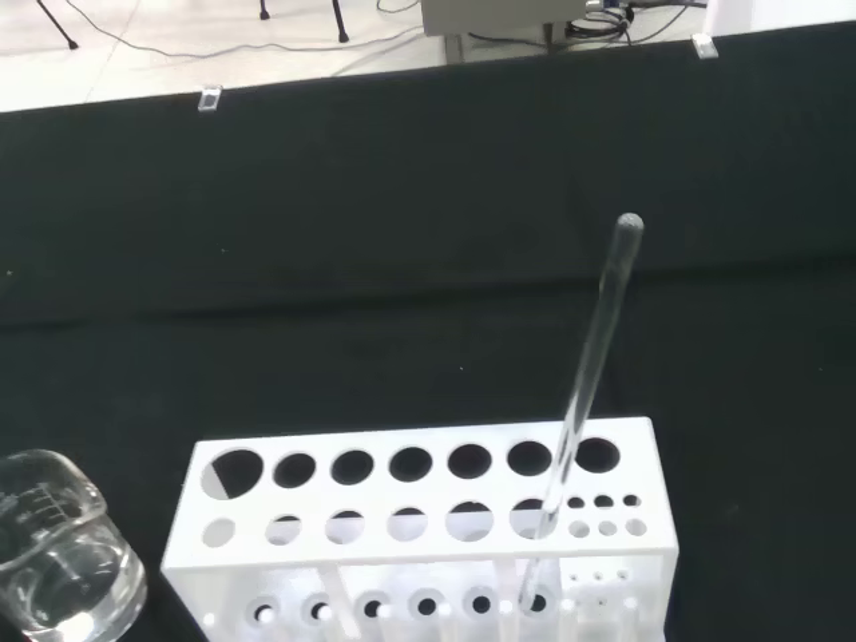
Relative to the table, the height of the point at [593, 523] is 9.0 centimetres.
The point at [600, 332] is 20.7 centimetres above the table.
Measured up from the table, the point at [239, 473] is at 6.5 centimetres.
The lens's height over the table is 41.4 centimetres.
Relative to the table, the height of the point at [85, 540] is 6.8 centimetres.
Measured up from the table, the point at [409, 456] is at 8.3 centimetres.
